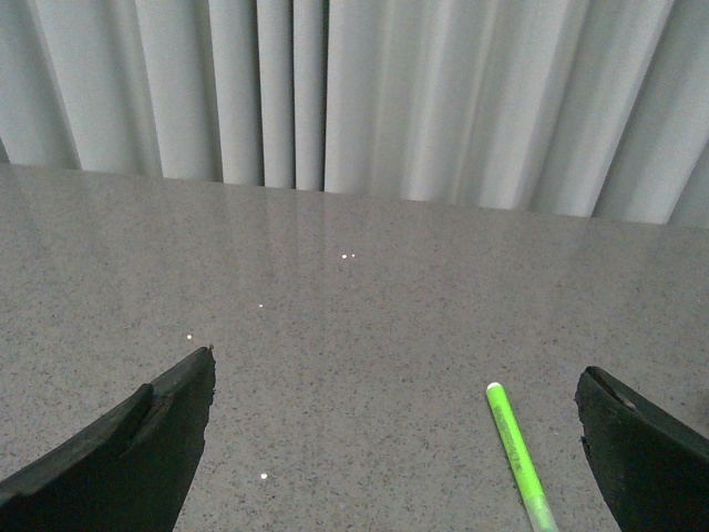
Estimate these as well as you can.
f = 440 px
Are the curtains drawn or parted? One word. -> Drawn
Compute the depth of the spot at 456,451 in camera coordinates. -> approximately 12.9 inches
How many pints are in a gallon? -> 8 pints
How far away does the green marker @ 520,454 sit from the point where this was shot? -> approximately 12.6 inches
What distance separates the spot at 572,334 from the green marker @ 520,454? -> approximately 6.9 inches
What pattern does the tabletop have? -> The tabletop is grey with fine dark speckles and a few white spots.
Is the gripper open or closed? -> Wide open
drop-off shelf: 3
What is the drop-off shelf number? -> The drop-off shelf number is 3.
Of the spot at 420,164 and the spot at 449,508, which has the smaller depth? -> the spot at 449,508
